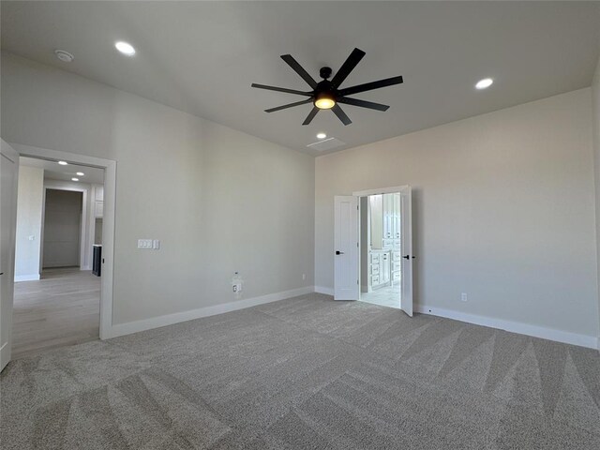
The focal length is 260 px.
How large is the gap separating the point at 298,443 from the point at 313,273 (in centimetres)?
452

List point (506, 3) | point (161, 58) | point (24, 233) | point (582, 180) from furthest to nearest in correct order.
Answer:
point (24, 233) > point (582, 180) > point (161, 58) > point (506, 3)

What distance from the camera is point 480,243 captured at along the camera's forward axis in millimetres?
3992

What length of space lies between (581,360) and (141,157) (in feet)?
19.1

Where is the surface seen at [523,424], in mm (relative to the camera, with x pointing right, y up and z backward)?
(1600, -1425, -1854)

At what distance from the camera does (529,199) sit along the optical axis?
3615 millimetres

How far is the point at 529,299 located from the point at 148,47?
554cm

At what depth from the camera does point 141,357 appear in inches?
109

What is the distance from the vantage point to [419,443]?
65.2 inches

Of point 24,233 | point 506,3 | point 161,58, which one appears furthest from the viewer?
point 24,233

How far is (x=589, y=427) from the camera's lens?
1825 millimetres

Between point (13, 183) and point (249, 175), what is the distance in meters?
3.04

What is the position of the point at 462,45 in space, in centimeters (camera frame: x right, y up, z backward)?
(159, 176, -254)

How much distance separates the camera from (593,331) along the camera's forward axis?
3145 millimetres

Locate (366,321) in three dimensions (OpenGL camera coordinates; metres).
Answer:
(1.04, -1.51, -4.07)

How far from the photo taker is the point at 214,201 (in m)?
4.38

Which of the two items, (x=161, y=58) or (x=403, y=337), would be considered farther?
(x=403, y=337)

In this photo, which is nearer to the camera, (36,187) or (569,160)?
(569,160)

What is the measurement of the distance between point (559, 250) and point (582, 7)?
2707 millimetres

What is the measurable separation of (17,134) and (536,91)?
6.16 m

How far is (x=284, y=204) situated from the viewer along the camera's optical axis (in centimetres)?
556

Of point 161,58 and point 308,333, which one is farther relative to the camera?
point 308,333

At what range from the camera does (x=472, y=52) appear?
2641mm
